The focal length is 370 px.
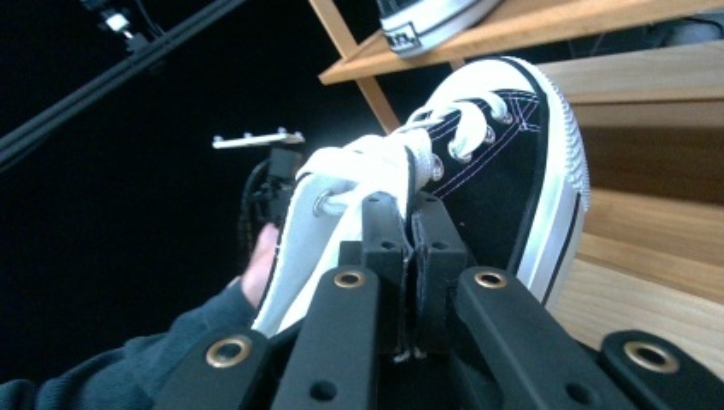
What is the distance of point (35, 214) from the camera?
0.928 metres

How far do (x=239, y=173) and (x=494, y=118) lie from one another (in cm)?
104.8

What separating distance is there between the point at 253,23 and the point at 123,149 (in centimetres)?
49.4

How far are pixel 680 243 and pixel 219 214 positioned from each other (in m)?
1.084

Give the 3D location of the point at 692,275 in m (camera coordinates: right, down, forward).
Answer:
(0.223, 0.047, 0.248)

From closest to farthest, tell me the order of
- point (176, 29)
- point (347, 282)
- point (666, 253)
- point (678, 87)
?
point (347, 282), point (666, 253), point (678, 87), point (176, 29)

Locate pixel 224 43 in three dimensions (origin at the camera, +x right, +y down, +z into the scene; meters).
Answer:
(-0.376, -0.451, 1.020)

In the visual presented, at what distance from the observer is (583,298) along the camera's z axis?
277mm

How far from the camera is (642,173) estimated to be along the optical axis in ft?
1.094

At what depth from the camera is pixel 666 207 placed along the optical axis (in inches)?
11.64

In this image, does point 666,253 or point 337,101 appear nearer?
point 666,253

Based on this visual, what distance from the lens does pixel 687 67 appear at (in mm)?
421

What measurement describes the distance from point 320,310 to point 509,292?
3.6cm

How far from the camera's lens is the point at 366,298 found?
0.224 ft

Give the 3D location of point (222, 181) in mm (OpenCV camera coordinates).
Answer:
(-412, -73, 1108)

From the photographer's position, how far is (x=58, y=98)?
898mm

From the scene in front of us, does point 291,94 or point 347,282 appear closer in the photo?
point 347,282

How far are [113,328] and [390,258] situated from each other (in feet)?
4.214

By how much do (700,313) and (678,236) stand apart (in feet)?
0.214

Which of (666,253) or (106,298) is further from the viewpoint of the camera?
(106,298)

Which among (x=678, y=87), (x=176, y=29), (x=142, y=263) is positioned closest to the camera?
(x=678, y=87)

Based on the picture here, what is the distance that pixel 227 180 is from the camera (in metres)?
1.112

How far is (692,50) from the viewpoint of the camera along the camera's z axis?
1.441ft
